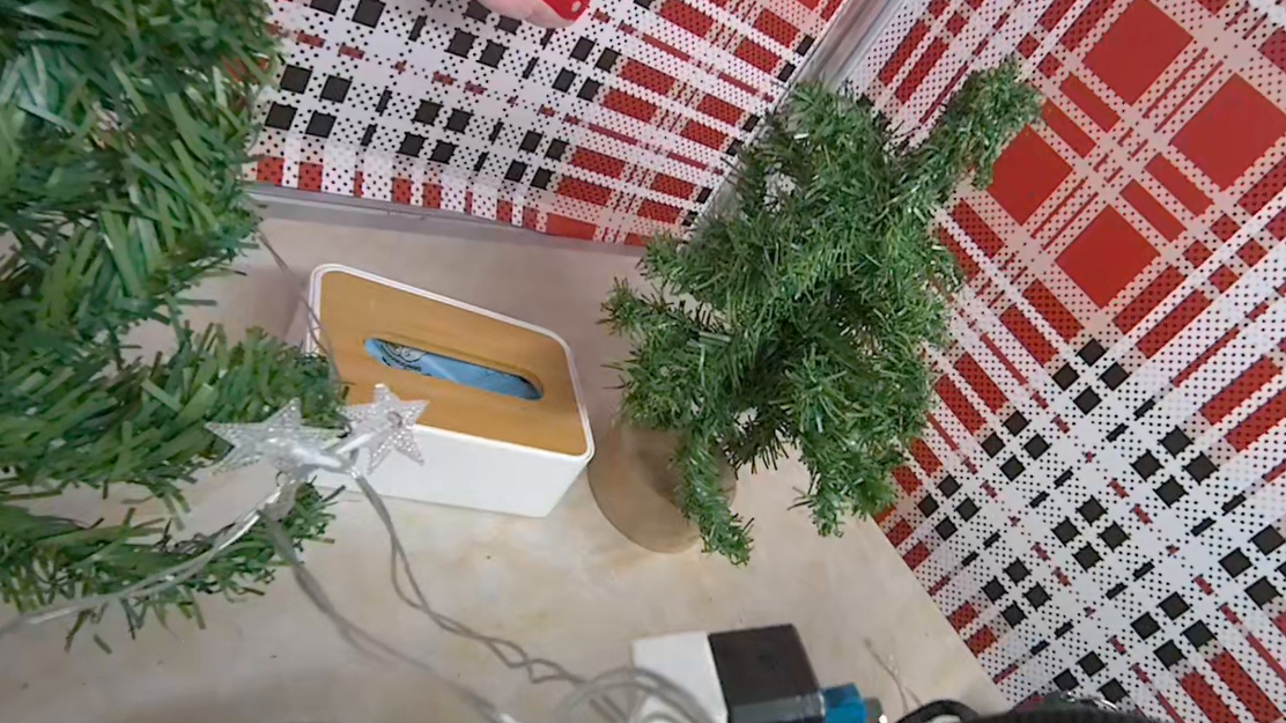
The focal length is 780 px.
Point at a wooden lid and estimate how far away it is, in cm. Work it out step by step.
Location: (363, 311)
Edge pixels: (323, 328), (580, 407)
Apparent span = sqrt((580 - 323)**2 + (407 - 328)**2) = 269 px
True span ~ 16.7 cm
Depth = focal length * true span / apparent span = 780 * 16.7 / 269 = 48.4 cm
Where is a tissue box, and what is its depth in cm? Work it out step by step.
Location: (502, 447)
Edge pixels: (409, 498), (469, 305)
Apparent span = sqrt((469 - 409)**2 + (498 - 305)**2) = 202 px
True span ~ 13.5 cm
Depth = focal length * true span / apparent span = 780 * 13.5 / 202 = 52.1 cm
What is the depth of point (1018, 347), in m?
0.821
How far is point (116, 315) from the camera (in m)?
0.197
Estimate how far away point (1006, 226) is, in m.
0.817
